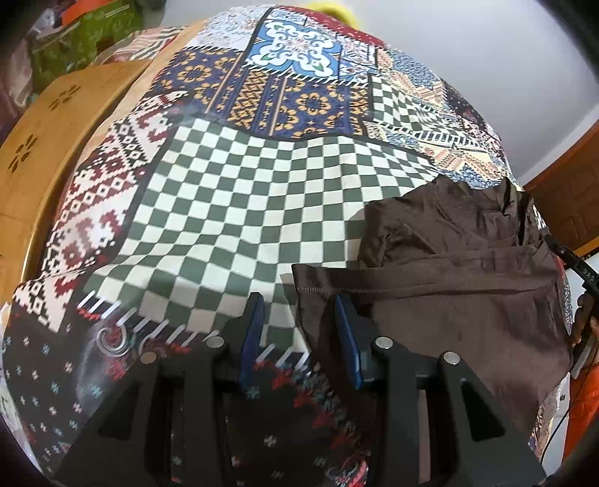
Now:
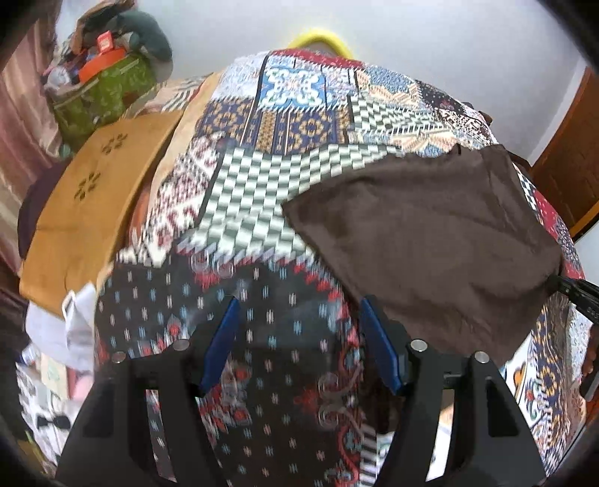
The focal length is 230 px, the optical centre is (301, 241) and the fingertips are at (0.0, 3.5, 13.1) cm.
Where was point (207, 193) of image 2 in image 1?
[140, 189]
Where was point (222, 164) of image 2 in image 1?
[172, 140]
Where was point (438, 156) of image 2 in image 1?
[485, 189]
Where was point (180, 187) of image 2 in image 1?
[103, 174]
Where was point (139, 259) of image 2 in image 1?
[35, 304]
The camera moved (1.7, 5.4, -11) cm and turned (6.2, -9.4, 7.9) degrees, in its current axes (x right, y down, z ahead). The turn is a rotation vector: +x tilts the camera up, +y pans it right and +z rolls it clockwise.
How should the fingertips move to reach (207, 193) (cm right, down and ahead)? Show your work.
Match in image 1: (140, 189)
Lens distortion: noticeable, but triangulation still works here
Without the rotation = (140, 189) rotated by (-6.2, 9.4, -7.9) degrees = (189, 236)
Parallax in y = 236 - 193 = 43 px
Pixels from centre = 236 - 241 = -5 px
Depth = (focal length * move down - pixels from centre * move ahead) / parallax = (230 * 5.4 - (-5) * (-11)) / 43 = (1242 - 55) / 43 = 1187 / 43 = 27.6 cm
Right of the camera ≈ -12.2 cm
Down from the camera ≈ -6.1 cm
Offset = (right, down, depth) - fingertips = (-12.2, -6.1, 27.6) - (0.0, 3.5, 13.1) = (-12.2, -9.6, 14.5) cm
Between the fingers? no
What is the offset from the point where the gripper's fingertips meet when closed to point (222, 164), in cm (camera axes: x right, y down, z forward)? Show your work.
Match in image 1: (172, 140)
Lens distortion: too large to triangulate
Estimated depth ≈ 31.1 cm
Right of the camera ≈ -11.6 cm
Down from the camera ≈ -11.3 cm
Offset = (right, down, depth) - fingertips = (-11.6, -11.3, 31.1) - (0.0, 3.5, 13.1) = (-11.6, -14.8, 18.0) cm
Between the fingers? no
